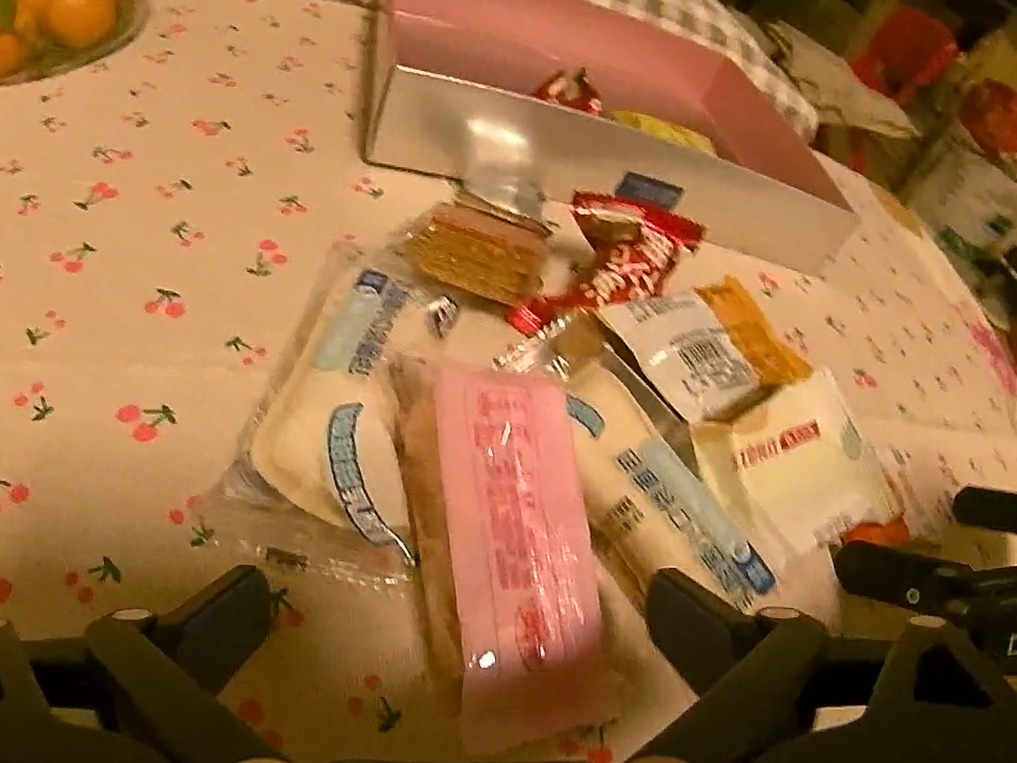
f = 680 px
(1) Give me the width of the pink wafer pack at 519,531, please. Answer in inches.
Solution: 1.6 inches
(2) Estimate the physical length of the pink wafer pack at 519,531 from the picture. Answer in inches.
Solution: 3.6 inches
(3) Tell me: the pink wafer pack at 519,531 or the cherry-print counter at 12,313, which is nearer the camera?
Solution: the pink wafer pack
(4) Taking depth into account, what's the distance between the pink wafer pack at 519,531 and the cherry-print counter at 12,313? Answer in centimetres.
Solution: 17.2 centimetres
